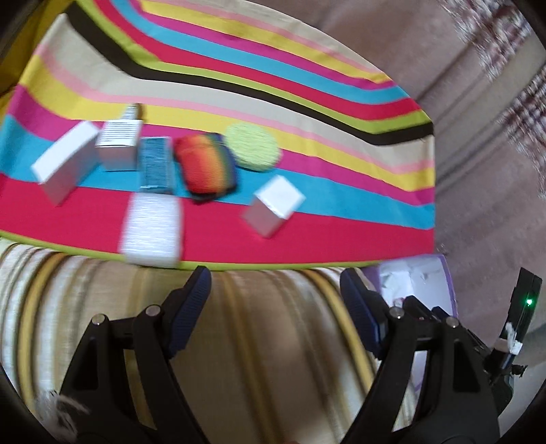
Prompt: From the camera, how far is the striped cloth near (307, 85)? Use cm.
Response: 47.0 cm

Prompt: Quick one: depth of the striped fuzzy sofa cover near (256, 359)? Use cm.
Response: 10.2 cm

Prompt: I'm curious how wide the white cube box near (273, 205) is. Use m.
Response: 0.036 m

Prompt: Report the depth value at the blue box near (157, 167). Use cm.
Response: 16.9 cm

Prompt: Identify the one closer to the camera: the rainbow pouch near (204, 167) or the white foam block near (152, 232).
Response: The white foam block

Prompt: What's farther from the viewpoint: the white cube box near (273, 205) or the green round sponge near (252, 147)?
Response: The green round sponge

